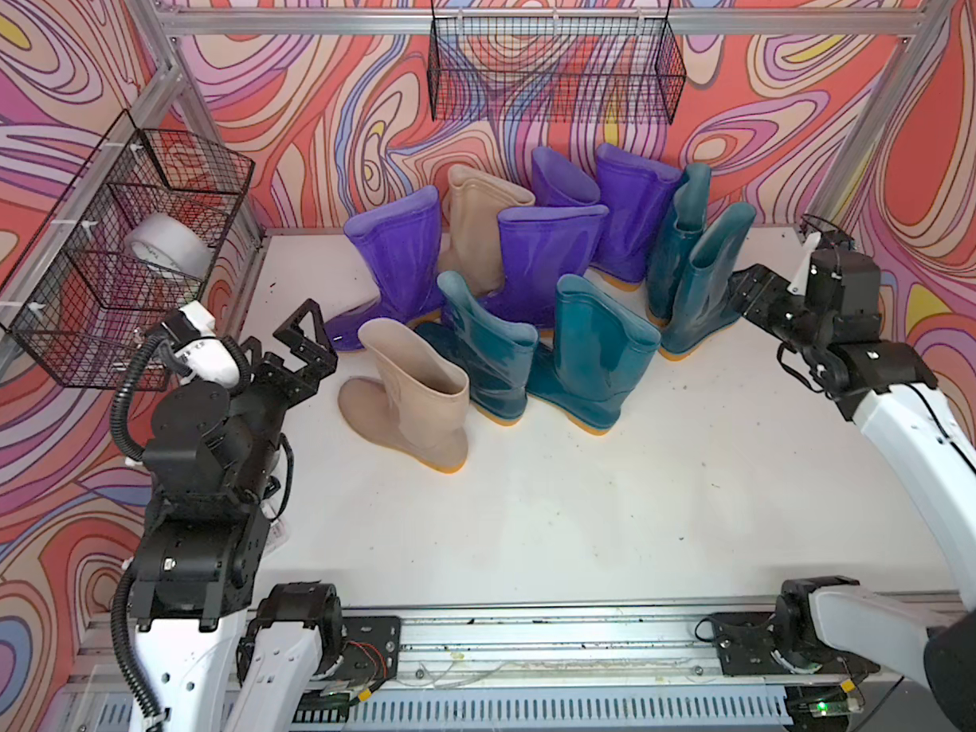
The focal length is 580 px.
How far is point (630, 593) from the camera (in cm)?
80.2
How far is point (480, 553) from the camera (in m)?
0.834
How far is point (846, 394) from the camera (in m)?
0.559
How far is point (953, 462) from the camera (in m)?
0.471
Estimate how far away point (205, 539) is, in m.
0.444
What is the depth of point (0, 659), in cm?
65.0
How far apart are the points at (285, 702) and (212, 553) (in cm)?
24.9
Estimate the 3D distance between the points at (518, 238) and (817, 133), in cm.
63.3
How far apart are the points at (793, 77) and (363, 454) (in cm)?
96.2
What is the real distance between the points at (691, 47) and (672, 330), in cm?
47.6
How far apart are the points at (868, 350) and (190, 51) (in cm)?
105.3
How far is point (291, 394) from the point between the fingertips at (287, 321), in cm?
10.2
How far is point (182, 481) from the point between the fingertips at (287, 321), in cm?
23.1
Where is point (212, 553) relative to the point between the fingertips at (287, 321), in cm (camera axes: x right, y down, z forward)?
2.1, 16.1, -20.4
